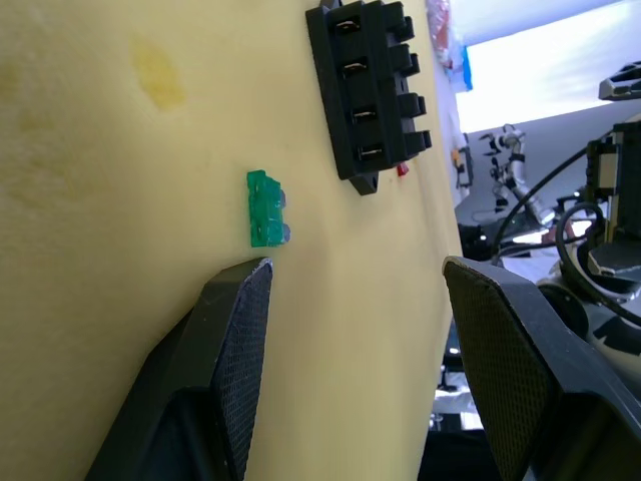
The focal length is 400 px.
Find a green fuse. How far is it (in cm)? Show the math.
Position in the image: (270, 232)
Edges: (267, 176), (271, 246)
Span in pixels = sqrt((271 - 267)**2 + (246 - 176)**2) = 70 px
Physical span ~ 1.8 cm
Depth = focal length * physical span / span in pixels = 400 * 1.8 / 70 = 10.3 cm
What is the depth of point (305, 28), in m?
0.15
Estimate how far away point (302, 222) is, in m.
0.13
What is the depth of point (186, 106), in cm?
8.5
